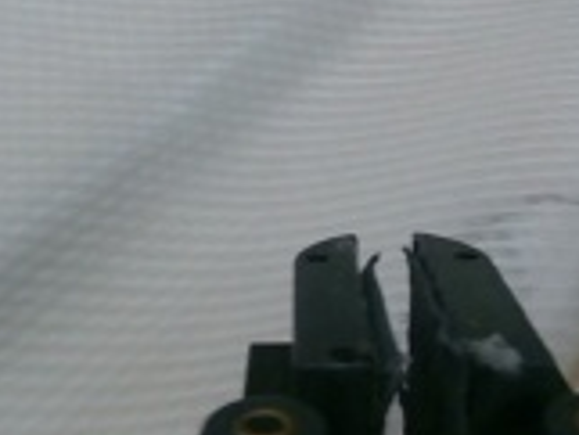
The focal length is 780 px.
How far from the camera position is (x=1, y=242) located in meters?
0.161

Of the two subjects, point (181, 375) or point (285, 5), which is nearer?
point (181, 375)

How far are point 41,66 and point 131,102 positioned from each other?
25mm

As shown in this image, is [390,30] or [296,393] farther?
[390,30]

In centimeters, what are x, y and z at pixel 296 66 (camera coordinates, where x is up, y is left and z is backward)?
(3.7, -0.2, -19.1)

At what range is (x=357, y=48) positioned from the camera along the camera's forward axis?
195mm

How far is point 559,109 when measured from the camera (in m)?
0.181

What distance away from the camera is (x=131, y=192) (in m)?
0.170

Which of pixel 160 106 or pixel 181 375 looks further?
pixel 160 106

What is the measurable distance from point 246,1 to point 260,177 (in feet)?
0.180

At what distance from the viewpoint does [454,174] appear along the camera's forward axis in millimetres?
171

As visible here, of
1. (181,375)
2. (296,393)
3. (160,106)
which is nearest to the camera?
(296,393)

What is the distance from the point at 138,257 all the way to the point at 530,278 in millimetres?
79

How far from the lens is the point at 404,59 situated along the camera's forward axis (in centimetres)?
19.2

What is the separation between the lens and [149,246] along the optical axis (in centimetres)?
16.3

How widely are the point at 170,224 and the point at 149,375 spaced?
34mm

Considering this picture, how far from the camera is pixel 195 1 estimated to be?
0.202 meters

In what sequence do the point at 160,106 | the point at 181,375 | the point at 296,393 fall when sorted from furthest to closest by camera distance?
the point at 160,106 → the point at 181,375 → the point at 296,393

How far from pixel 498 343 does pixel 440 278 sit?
0.049ft

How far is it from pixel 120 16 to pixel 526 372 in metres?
0.156

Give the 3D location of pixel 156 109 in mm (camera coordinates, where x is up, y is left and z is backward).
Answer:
(25, 30, -182)

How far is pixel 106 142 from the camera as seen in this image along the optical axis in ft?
0.577

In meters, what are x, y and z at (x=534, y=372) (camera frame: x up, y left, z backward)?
(-0.015, -0.023, -0.073)
